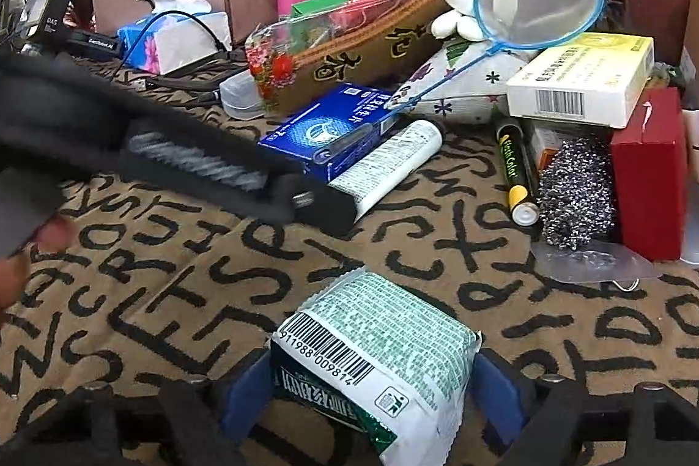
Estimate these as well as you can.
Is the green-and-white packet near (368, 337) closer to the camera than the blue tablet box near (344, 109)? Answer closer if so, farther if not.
closer
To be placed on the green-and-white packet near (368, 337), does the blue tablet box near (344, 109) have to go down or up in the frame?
down
